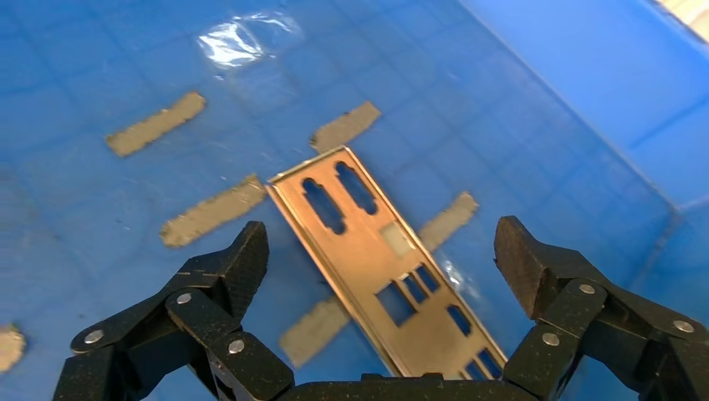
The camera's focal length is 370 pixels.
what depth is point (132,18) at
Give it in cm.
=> approx. 18.9 centimeters
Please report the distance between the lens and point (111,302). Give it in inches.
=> approx. 5.2 inches
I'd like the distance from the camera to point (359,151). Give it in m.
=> approx. 0.184 meters
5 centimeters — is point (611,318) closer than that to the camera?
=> no
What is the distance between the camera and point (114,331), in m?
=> approx. 0.091 meters
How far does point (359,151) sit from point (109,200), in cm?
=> approx. 11.2 centimeters
